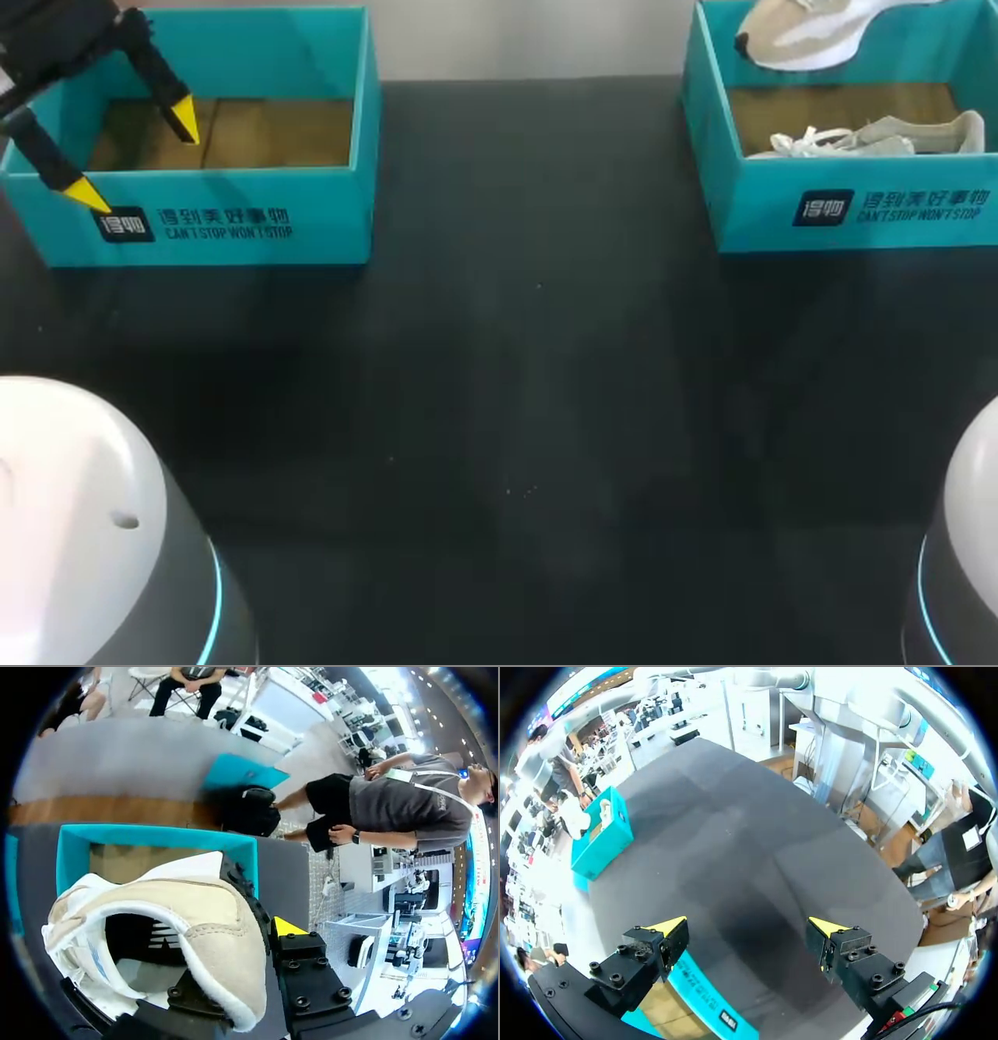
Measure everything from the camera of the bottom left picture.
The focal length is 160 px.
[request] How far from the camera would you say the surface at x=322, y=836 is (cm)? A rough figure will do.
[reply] 88 cm.
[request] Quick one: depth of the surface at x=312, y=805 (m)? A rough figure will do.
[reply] 1.00 m.
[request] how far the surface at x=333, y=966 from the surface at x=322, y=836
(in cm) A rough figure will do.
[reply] 220 cm.
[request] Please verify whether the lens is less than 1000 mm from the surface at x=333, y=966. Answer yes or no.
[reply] No.
